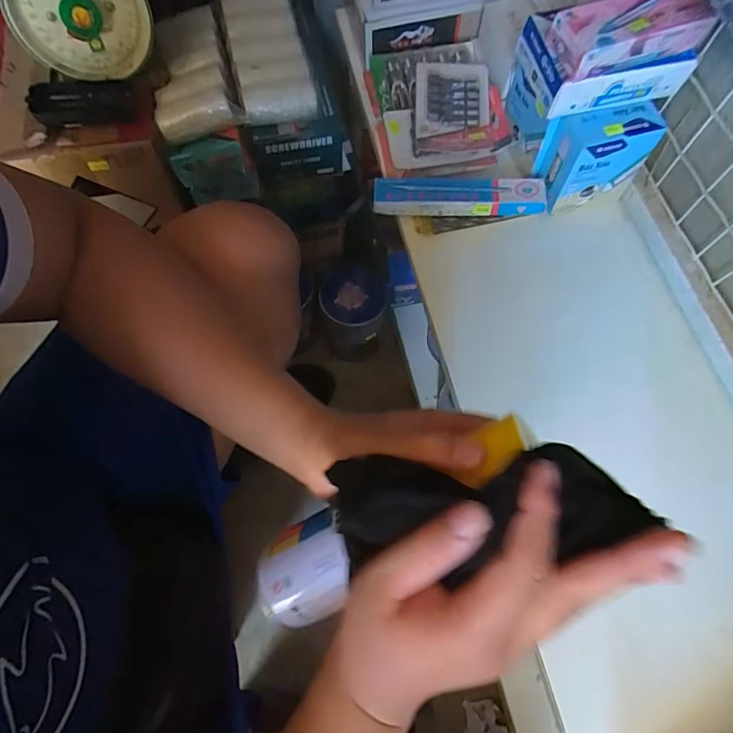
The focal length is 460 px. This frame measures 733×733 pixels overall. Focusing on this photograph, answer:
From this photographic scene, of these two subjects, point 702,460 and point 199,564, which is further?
point 702,460

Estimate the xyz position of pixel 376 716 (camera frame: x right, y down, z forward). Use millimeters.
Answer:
(5, 182, 241)

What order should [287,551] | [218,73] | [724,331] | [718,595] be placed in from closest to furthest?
1. [287,551]
2. [718,595]
3. [724,331]
4. [218,73]

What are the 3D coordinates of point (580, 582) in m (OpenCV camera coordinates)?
(0.096, 0.096, 0.207)

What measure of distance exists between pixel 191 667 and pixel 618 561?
336 millimetres

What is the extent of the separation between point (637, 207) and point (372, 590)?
57.8cm

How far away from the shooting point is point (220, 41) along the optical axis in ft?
2.051

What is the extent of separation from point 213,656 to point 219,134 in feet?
1.894

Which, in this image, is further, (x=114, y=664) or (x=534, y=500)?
(x=114, y=664)

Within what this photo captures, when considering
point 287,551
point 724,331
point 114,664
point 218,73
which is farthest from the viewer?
point 218,73

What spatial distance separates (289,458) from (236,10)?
67.7 centimetres

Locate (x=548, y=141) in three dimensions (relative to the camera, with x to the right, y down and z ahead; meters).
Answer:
(0.209, -0.258, 0.532)

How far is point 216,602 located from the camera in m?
0.393

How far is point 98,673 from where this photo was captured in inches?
13.63

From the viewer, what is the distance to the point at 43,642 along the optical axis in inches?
10.45

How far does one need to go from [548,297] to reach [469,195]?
0.512 feet

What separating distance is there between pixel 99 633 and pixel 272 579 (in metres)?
0.166

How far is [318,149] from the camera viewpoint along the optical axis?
0.642 meters

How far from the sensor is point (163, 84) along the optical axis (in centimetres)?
58.5

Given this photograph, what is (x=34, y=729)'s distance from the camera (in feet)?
0.831

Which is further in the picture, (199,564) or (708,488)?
(708,488)

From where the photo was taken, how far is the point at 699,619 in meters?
0.442

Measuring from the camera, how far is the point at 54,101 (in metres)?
0.547
